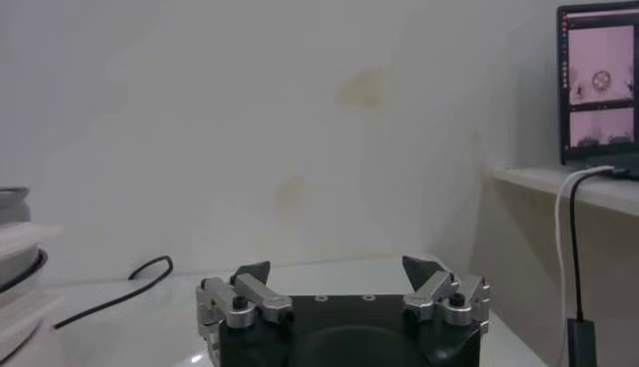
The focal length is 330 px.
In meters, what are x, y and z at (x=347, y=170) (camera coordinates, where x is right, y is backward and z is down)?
(0.048, -0.616, -0.036)

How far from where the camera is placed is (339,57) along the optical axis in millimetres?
577

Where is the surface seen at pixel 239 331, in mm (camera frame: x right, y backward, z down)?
(-35, -140, 61)

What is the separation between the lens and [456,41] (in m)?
0.585

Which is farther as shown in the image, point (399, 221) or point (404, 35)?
point (399, 221)

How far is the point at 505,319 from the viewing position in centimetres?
69.5

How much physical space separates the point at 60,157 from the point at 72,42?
0.654 feet

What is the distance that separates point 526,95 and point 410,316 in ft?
2.047

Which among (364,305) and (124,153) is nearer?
(364,305)

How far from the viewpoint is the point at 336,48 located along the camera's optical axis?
574 millimetres

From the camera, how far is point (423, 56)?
1.922ft

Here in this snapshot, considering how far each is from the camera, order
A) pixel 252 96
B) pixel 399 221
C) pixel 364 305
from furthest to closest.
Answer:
1. pixel 399 221
2. pixel 252 96
3. pixel 364 305

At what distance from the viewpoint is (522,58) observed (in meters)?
0.599

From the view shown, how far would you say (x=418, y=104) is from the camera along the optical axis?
60.2cm

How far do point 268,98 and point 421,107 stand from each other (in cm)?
28.0

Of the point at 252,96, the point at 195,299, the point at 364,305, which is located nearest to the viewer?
the point at 364,305

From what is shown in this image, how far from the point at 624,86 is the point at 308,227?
59.1cm

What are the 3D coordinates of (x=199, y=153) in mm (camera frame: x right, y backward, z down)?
(-222, -594, -65)

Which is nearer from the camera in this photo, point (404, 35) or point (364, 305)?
point (364, 305)

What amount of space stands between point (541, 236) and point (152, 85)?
0.800 m

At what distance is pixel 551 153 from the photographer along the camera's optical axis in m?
0.637

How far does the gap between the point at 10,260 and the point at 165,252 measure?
1.141 feet

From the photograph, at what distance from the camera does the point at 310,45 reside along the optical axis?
1.869 ft
